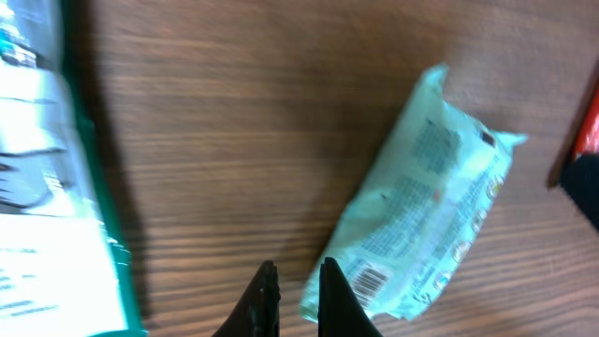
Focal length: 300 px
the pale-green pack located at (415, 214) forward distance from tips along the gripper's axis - 5 cm
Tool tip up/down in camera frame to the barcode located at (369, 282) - Down
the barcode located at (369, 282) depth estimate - 15 cm
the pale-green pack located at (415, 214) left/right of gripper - Right
